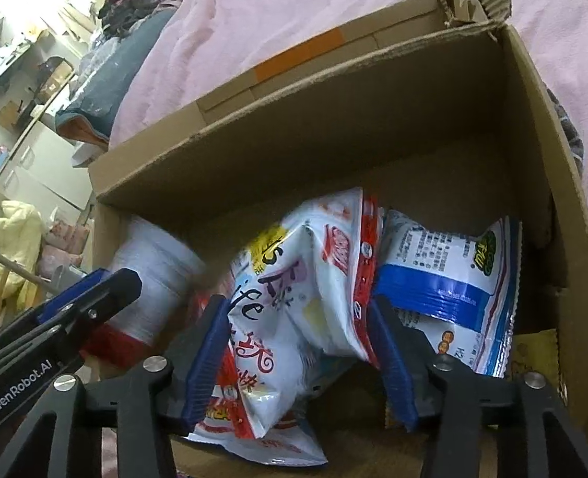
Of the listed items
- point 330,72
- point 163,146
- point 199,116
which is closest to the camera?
point 330,72

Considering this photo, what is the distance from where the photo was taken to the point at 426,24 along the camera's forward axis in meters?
0.220

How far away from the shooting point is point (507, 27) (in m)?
0.080

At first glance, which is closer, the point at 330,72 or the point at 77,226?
the point at 330,72

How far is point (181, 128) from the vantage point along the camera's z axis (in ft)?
1.044

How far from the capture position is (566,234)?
0.272ft

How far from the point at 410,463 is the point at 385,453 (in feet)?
0.061

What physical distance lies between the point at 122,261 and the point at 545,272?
0.264 m

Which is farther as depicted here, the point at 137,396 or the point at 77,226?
the point at 77,226

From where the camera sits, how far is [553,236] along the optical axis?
0.327 feet

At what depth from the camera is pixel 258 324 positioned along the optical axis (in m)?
0.154

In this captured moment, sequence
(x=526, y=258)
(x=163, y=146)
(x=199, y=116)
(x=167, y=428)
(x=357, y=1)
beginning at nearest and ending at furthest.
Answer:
(x=167, y=428) → (x=526, y=258) → (x=163, y=146) → (x=199, y=116) → (x=357, y=1)

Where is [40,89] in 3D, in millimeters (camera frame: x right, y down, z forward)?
(-2225, -1263, 1928)

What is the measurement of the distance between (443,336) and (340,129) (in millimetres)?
112

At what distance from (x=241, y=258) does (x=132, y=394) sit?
114 millimetres

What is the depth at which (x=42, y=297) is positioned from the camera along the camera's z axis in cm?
128.2

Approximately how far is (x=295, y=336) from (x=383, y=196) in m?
0.109

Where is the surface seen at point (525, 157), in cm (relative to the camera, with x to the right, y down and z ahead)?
(10.9, -3.7, 11.9)

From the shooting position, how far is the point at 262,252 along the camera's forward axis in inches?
6.46

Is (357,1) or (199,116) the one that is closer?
(199,116)

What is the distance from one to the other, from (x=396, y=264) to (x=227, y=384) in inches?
3.99

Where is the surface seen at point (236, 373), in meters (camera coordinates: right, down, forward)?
(-0.028, 0.066, 0.146)

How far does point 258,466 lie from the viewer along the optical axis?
142mm
